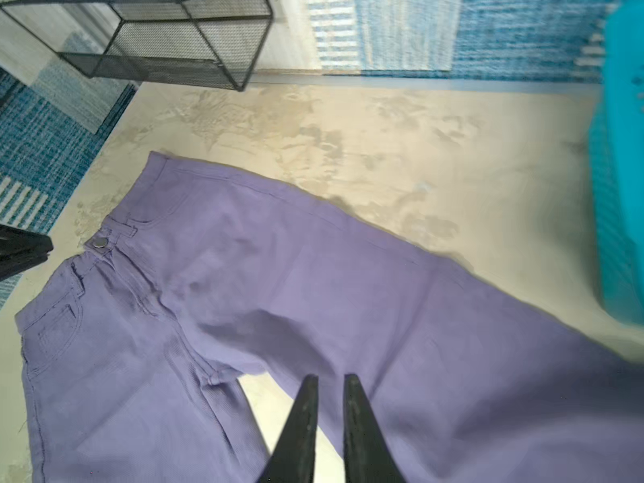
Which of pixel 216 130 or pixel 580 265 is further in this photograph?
pixel 216 130

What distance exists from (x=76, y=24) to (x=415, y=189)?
2.250 ft

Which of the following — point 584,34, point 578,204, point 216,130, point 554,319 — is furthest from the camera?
point 216,130

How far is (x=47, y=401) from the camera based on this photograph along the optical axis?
1.213ft

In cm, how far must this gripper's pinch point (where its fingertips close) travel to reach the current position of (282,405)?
22.2

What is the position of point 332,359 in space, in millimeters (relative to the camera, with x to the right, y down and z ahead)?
(12, 114, 283)

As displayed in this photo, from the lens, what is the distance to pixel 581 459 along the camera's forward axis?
0.21 metres

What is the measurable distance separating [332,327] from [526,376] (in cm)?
18.0

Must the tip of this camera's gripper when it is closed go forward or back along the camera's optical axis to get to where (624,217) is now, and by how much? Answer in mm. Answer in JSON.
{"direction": "forward", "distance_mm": 64}

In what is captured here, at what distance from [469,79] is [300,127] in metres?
0.25

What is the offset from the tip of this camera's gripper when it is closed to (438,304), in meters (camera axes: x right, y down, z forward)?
(0.114, 0.010, 0.176)

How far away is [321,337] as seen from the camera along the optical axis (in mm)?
294

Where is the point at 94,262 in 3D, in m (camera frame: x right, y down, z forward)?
(-0.352, 0.030, 0.431)

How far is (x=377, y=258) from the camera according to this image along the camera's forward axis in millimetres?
306

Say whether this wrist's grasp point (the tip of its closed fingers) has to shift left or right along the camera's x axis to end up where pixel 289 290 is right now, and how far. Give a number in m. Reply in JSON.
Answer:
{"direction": "left", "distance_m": 0.042}

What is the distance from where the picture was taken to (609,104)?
0.18 meters

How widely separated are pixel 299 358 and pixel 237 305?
102 mm

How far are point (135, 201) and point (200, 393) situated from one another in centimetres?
31.2

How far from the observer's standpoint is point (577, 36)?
30.0 centimetres

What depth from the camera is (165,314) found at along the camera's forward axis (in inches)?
14.24

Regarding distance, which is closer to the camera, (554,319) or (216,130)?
(554,319)

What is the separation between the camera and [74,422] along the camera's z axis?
34.7 centimetres

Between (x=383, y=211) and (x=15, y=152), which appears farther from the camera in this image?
(x=15, y=152)

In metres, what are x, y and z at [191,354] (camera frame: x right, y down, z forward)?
(-0.156, 0.127, 0.332)

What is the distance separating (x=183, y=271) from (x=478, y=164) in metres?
0.40

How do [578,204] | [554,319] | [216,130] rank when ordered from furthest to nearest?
[216,130] → [578,204] → [554,319]

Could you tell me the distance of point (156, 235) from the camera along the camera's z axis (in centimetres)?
41.4
